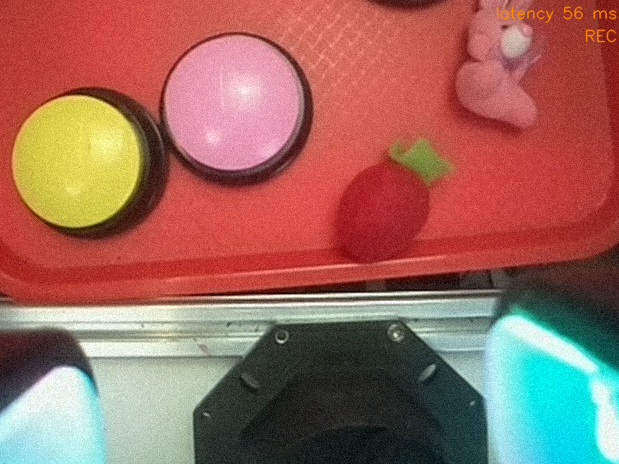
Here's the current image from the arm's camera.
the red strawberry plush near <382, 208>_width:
2 inches.
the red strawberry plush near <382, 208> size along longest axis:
3 inches.
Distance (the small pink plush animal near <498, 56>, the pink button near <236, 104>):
6 inches.
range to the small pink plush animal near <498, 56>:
11 inches.
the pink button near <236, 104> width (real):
3 inches.
